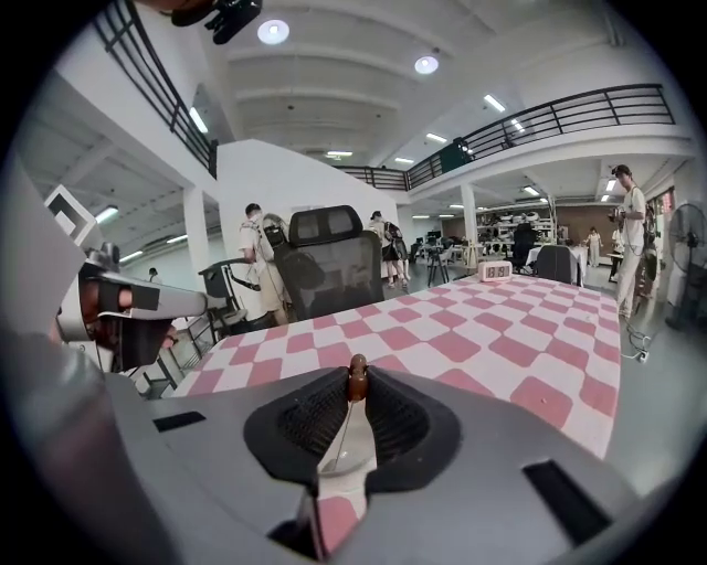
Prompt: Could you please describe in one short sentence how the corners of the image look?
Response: The corners are dark because of the circular fisheye view.

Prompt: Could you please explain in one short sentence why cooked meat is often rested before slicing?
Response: Resting helps the meat keep its juices when it is cut.

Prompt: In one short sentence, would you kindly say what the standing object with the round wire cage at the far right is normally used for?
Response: It is a fan, normally used to move air and keep people cool.

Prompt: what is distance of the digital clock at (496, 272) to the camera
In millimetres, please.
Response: 581 mm

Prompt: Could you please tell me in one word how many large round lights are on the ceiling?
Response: Two

